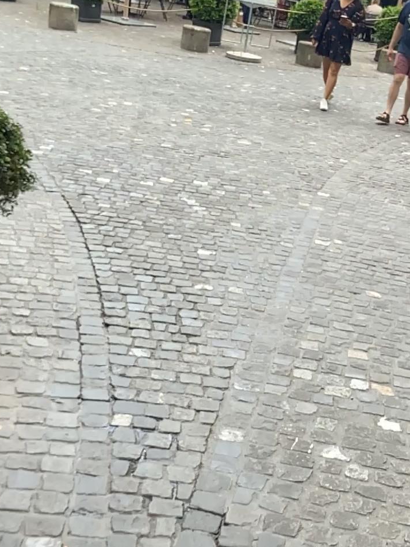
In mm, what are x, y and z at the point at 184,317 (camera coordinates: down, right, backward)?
(192, -86, -4023)

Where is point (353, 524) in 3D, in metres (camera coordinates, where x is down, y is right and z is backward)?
(0.71, 0.42, -2.56)

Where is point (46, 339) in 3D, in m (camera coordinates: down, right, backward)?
(0.25, -0.60, -3.56)

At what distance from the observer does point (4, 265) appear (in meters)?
4.34

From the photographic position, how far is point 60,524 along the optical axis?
7.82ft

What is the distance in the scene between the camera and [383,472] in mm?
2880

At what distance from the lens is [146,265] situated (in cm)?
465

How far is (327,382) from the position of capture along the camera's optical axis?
139 inches

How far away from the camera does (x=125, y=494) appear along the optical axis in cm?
257

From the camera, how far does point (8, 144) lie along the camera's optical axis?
2.65 m

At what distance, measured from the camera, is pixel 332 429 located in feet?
10.3

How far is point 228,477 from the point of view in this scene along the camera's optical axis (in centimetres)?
273
